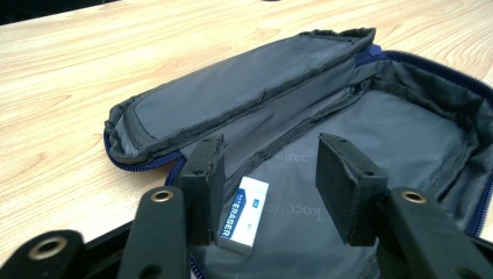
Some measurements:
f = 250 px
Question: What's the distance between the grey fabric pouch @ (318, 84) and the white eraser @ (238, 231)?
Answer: Close to 11.8 centimeters.

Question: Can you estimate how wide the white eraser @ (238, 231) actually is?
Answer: Close to 1.7 centimeters.

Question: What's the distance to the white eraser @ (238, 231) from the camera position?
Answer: That's 13.6 centimeters.

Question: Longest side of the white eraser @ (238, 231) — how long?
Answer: Approximately 4.3 centimeters.

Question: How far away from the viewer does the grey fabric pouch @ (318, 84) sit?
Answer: Around 18.5 centimeters.

